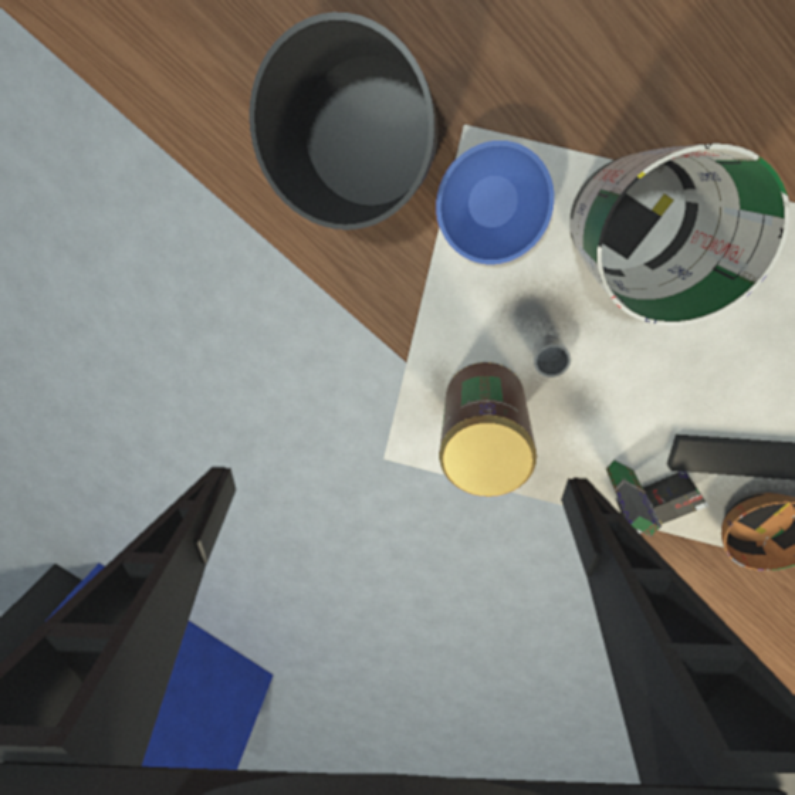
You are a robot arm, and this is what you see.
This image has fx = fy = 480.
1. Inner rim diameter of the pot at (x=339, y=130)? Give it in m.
0.11 m.
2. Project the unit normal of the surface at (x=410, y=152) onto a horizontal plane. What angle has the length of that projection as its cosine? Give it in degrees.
90 deg.
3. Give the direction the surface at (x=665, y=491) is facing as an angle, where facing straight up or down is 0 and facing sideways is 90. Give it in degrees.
90 deg.
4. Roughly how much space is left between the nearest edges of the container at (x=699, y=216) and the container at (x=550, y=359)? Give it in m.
0.06 m.
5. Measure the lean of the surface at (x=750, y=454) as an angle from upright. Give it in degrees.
90 deg.
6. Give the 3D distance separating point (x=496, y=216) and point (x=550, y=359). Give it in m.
0.13 m.
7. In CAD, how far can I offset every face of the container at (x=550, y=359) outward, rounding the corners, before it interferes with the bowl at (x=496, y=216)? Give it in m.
0.08 m.
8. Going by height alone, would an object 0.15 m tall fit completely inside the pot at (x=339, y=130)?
No.
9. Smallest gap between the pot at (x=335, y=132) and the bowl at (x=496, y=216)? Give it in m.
0.01 m.
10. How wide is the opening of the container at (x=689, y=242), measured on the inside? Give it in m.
0.09 m.
